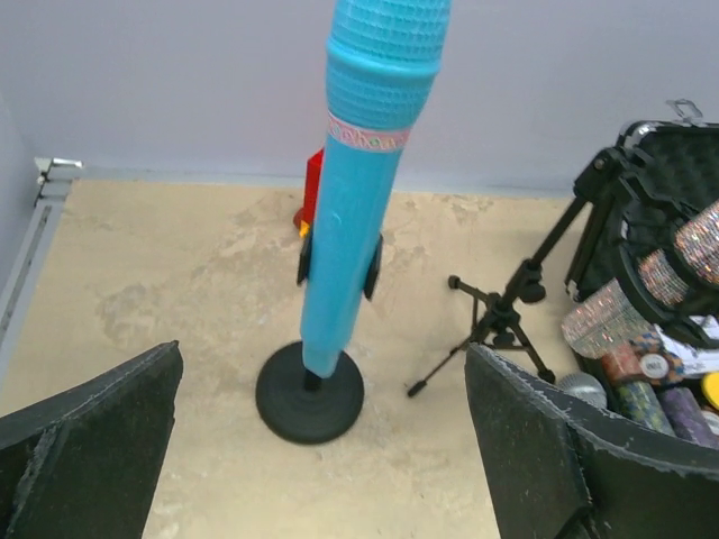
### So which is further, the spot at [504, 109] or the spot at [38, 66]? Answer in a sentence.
Between the spot at [504, 109] and the spot at [38, 66], the object deeper in the scene is the spot at [504, 109].

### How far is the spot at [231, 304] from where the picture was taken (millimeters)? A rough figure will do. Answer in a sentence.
The spot at [231, 304] sits 540 mm from the camera.

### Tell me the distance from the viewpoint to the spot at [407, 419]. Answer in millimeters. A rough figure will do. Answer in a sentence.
Along the camera's viewing axis, the spot at [407, 419] is 493 mm out.

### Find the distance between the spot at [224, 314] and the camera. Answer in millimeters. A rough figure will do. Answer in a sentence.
Along the camera's viewing axis, the spot at [224, 314] is 531 mm out.

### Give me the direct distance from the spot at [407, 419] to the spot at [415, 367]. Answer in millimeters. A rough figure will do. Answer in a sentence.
Going straight from the spot at [407, 419] to the spot at [415, 367] covers 59 mm.

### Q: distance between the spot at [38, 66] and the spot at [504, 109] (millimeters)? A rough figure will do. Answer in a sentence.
The distance of the spot at [38, 66] from the spot at [504, 109] is about 566 mm.

